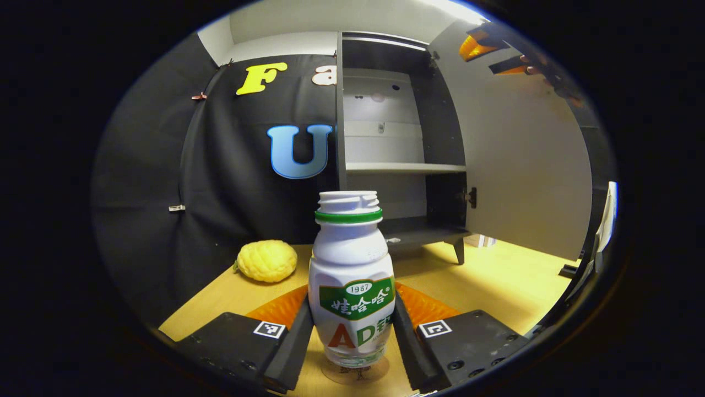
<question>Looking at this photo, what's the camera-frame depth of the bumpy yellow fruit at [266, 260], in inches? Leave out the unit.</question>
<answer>15.2</answer>
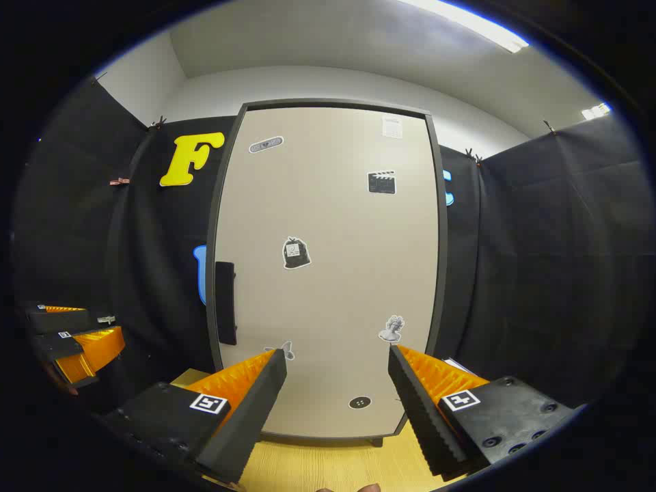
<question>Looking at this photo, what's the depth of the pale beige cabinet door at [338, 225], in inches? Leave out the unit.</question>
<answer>12.0</answer>
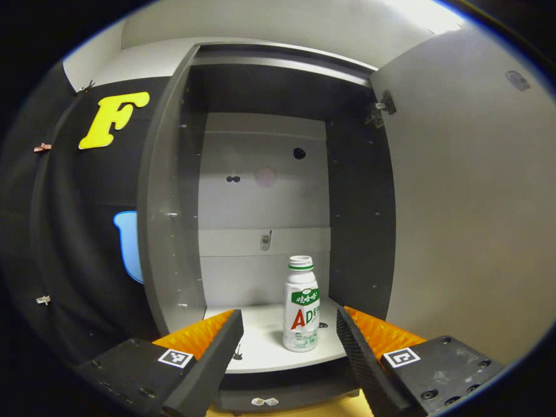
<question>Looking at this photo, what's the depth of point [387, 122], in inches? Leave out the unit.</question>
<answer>11.6</answer>
